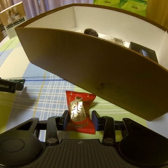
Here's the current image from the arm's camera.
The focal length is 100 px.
Relative to the brown cardboard box at 93,67, the black carton at 143,52 is further back by 6.5 cm.
Checking point 59,24 against point 146,24, the one with less depth is point 146,24.
From the viewpoint of this photo, the red candy packet at 79,111 is 12.5 cm away.
The red candy packet at 79,111 and the black carton at 143,52 sit about 20.3 cm from each other.
Point 89,60 is at a depth of 12.2 cm.
Point 19,96 appears at a camera distance of 18.4 cm.
Seen from the camera, point 159,67 lies at a depth of 7.2 cm.
